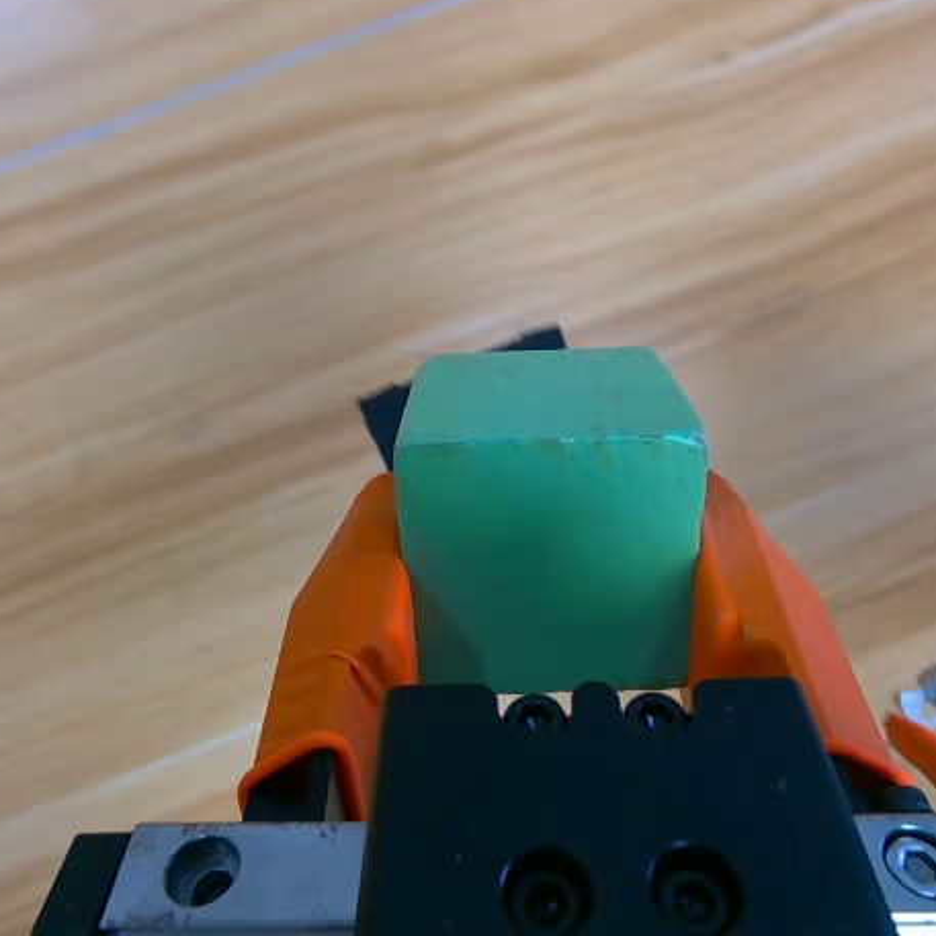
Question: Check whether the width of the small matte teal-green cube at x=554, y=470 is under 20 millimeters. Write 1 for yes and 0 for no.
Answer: 0

